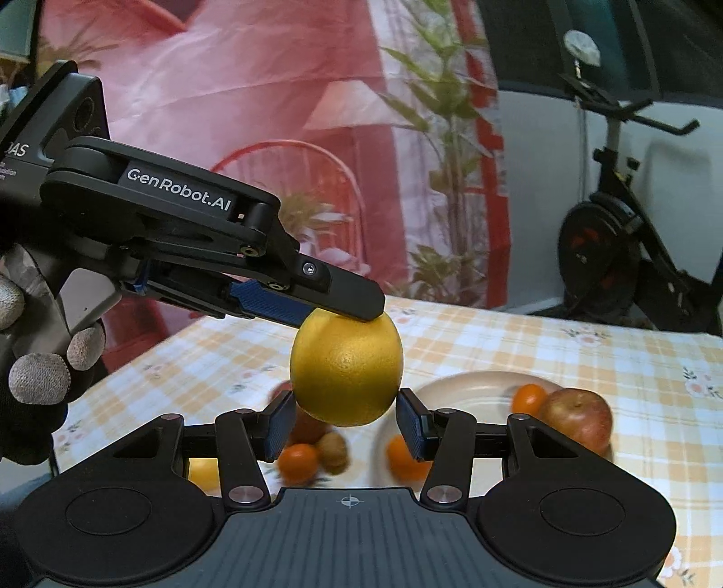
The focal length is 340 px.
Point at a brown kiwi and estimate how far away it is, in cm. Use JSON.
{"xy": [333, 450], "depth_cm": 25.7}
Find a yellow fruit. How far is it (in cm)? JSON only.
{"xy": [204, 475], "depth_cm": 22.5}
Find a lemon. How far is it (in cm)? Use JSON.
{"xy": [347, 369], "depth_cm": 12.7}
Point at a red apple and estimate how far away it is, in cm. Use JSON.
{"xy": [579, 419], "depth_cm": 18.4}
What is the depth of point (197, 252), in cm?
10.4
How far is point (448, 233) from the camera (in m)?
0.90
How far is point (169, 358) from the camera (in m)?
0.48
